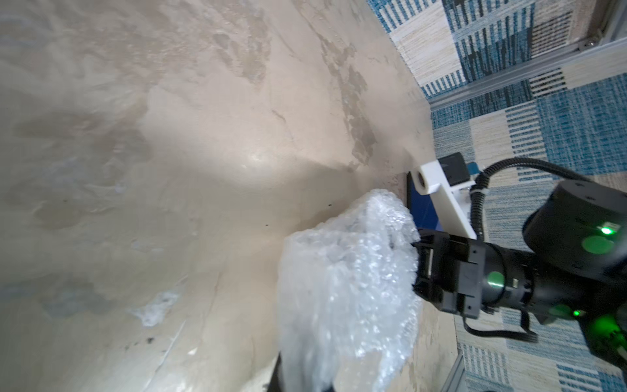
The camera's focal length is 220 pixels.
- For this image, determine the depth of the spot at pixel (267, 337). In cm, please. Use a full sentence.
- The range from the camera to the spot at pixel (267, 337) is 16.5 centimeters.
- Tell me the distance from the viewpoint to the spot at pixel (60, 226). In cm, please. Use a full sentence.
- Measured from the camera, the spot at pixel (60, 226) is 9.7 centimeters away.
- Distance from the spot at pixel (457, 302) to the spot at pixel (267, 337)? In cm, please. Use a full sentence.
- The actual distance between the spot at pixel (267, 337) and the spot at pixel (457, 302) is close to 17.4 centimeters.
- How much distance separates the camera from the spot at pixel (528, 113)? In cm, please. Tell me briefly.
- The depth of the spot at pixel (528, 113) is 60.3 centimeters.
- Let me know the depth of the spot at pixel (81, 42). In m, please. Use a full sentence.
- The spot at pixel (81, 42) has a depth from the camera of 0.107 meters.
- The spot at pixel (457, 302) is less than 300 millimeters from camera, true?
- Yes
